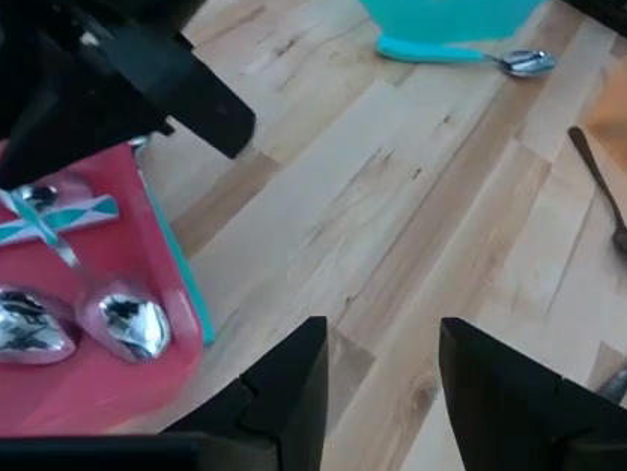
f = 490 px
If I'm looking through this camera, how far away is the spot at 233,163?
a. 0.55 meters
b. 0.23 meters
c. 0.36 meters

c

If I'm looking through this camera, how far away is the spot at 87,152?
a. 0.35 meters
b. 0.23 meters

b

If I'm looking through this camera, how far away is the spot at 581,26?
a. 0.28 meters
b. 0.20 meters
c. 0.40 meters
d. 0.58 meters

d

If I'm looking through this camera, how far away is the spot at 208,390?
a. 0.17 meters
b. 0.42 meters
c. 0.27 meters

c

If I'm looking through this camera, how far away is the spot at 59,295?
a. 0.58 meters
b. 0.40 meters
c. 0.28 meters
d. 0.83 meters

c

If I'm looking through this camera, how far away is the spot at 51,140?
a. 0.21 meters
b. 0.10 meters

a

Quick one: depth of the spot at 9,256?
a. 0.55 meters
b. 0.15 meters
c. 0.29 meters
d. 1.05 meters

c

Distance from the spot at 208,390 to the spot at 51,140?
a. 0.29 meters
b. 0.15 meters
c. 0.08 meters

b

